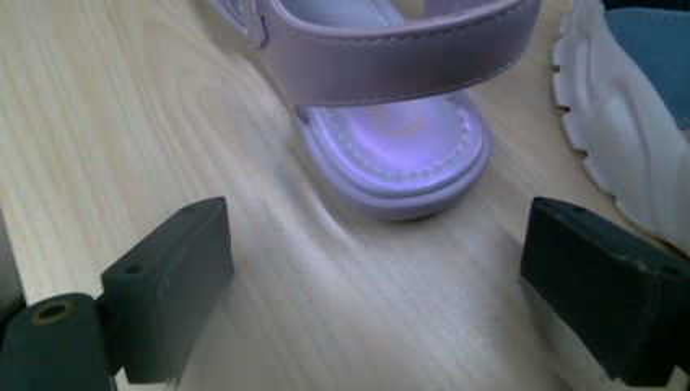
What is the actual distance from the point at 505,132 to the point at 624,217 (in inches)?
1.73

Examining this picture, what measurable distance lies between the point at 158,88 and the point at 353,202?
93mm

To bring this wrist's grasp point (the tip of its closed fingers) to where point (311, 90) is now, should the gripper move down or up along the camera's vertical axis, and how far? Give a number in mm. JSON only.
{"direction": "up", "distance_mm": 30}

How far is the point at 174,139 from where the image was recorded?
12.4 centimetres

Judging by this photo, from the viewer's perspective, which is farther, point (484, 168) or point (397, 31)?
point (484, 168)

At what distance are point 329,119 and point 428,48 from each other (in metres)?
0.05

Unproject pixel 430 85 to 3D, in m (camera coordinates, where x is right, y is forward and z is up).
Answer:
(0.017, 0.071, 0.022)

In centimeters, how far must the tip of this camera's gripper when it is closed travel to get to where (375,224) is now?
0.5

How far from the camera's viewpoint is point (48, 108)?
13.2 cm

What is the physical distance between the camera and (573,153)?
0.12m

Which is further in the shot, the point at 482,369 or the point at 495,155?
the point at 495,155

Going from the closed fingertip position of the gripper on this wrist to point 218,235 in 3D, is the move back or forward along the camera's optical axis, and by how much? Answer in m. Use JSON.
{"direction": "back", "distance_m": 0.030}

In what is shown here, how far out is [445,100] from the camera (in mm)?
110

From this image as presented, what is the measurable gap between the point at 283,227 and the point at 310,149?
0.99 inches

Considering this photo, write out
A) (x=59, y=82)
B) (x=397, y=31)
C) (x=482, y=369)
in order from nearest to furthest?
1. (x=397, y=31)
2. (x=482, y=369)
3. (x=59, y=82)

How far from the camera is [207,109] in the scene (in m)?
0.13

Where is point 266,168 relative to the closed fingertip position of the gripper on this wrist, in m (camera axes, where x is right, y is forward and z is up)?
(-0.035, 0.005, 0.015)

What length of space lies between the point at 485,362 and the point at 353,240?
4.7cm

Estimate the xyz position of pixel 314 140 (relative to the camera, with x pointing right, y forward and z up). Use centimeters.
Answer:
(-0.9, 10.7, 1.6)

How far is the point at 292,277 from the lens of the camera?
0.10m

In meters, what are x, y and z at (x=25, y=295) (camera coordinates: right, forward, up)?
(-0.090, 0.099, -0.028)

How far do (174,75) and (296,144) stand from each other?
0.06 meters

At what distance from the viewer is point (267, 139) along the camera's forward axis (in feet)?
0.41

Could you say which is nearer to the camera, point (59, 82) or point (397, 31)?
point (397, 31)

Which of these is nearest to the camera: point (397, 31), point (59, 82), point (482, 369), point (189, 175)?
point (397, 31)

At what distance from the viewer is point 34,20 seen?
15.6 cm

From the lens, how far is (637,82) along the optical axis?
0.324 ft
